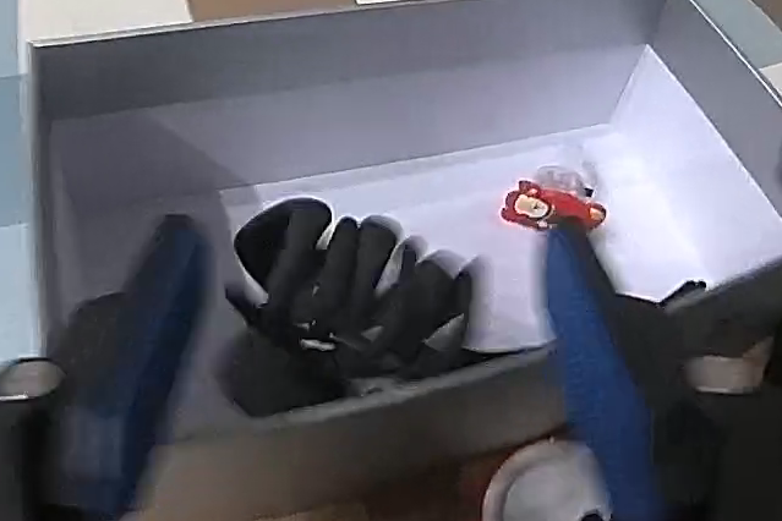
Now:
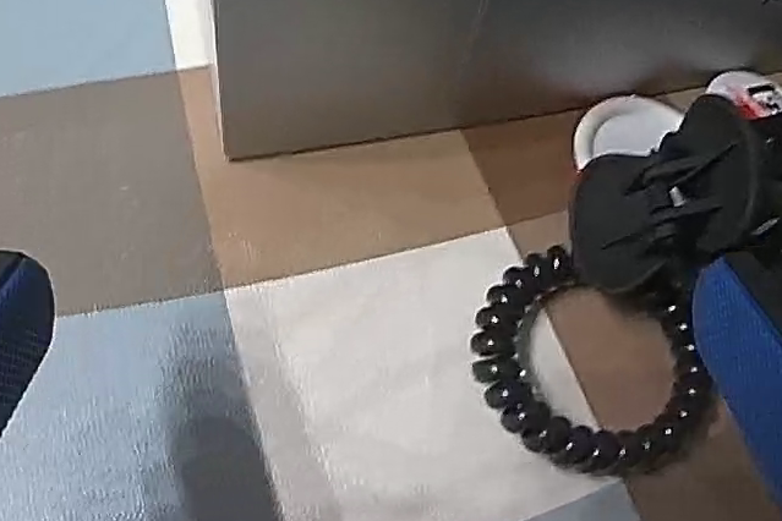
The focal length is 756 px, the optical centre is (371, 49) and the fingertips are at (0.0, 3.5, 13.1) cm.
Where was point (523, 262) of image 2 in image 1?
out of view
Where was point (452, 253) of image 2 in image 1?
out of view
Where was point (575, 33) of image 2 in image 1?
[481, 414]
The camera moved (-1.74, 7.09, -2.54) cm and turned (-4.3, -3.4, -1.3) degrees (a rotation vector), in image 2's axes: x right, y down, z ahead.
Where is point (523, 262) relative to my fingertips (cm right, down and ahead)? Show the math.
Match in image 1: out of view, so can't triangulate
Estimated depth ≈ 15.3 cm
Right of the camera ≈ 3.2 cm
Down from the camera ≈ 4.5 cm
Offset = (right, down, depth) - fingertips = (3.2, 4.5, 15.3) - (0.0, 3.5, 13.1) = (3.2, 1.0, 2.2) cm
Would the fingertips close on that exact spot? no
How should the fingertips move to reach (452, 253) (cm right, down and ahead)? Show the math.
Match in image 1: out of view, so can't triangulate
Estimated depth ≈ 15.9 cm
Right of the camera = (x - centre x) · depth / focal length = (452 - 371) · 15.9 / 756 = 1.7 cm
Down from the camera = (y - centre y) · depth / focal length = (253 - 49) · 15.9 / 756 = 4.3 cm
Offset = (right, down, depth) - fingertips = (1.7, 4.3, 15.9) - (0.0, 3.5, 13.1) = (1.7, 0.8, 2.8) cm
Would the fingertips close on that exact spot? no
